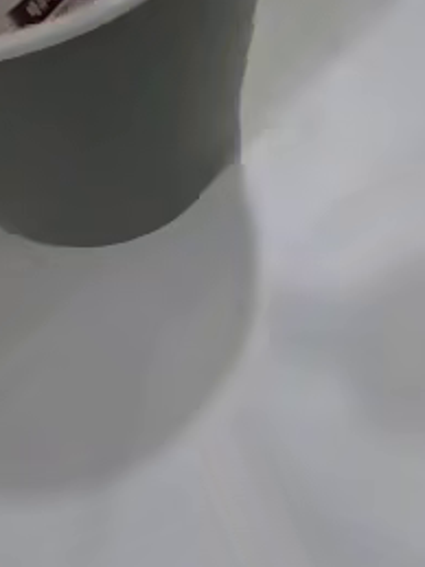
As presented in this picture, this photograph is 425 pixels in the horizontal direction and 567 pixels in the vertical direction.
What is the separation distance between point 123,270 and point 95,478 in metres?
0.104

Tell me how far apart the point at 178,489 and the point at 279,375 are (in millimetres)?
72

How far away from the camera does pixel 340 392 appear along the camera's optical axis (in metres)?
0.412

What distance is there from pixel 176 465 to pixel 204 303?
0.263 feet

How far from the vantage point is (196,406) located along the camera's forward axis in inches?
16.27

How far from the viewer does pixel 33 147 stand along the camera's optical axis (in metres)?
0.285

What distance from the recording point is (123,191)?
35.7cm

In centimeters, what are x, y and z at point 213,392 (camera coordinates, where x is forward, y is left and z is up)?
(41.5, 0.0, -5.3)

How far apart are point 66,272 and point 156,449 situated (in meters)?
0.101

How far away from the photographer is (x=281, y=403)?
1.352 feet

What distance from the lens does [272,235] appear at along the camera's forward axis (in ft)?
1.426

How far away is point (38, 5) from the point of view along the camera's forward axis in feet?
0.946

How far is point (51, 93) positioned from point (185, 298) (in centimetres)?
19.4

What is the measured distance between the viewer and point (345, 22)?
18.29 inches

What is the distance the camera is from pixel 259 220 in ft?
1.434

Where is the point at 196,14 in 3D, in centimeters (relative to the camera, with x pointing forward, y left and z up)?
(24.9, 0.5, 7.7)

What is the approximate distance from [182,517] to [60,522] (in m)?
0.058

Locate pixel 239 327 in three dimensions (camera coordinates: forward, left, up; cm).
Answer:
(42.3, -1.3, -2.2)
